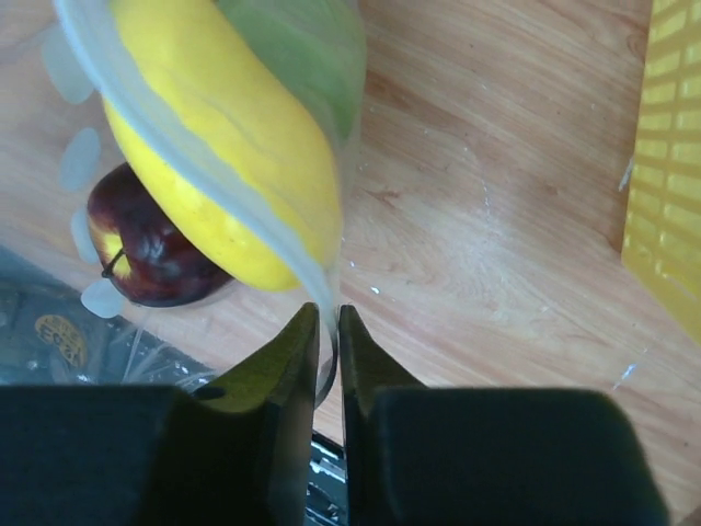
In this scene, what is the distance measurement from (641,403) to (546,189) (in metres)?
0.175

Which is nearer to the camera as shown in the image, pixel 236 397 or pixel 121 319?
pixel 236 397

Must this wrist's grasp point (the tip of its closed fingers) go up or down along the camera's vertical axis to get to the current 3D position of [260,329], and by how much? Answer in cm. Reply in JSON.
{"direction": "down", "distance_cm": 3.7}

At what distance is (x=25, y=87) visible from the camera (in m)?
0.335

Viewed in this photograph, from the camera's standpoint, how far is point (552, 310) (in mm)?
304

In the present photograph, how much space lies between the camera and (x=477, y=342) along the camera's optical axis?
1.047ft

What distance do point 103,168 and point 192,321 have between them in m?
0.142

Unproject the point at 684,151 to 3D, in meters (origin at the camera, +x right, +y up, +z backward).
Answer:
(0.159, 0.051, -0.198)

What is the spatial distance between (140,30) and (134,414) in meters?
0.128

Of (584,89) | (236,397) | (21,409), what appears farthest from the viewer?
(584,89)

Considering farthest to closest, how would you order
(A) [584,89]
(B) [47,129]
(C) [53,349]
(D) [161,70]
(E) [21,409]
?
(C) [53,349]
(B) [47,129]
(A) [584,89]
(D) [161,70]
(E) [21,409]

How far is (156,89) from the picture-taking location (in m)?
0.123

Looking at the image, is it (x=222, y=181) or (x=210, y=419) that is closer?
(x=210, y=419)

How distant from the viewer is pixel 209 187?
0.134 meters

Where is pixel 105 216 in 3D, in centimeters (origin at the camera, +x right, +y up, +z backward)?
(-10.7, 1.9, -18.8)

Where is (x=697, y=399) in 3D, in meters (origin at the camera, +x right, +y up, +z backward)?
(0.249, -0.099, -0.301)

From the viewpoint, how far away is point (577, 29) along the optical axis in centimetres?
26.0

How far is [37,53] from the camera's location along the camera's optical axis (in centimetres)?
32.7

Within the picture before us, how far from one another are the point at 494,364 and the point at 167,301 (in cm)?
23.8

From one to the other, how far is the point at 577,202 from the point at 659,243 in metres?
0.070

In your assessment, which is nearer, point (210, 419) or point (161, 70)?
point (210, 419)

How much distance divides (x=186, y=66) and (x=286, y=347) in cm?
8.7

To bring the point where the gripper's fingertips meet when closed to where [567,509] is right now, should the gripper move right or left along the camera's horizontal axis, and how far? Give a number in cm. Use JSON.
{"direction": "right", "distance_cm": 2.1}

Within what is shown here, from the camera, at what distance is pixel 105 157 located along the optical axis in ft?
1.098

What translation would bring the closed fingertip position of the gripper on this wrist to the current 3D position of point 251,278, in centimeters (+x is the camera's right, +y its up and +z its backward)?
(-3.0, 1.2, -1.3)

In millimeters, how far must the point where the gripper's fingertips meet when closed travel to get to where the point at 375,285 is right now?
176

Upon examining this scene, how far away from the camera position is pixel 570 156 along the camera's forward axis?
0.278 metres
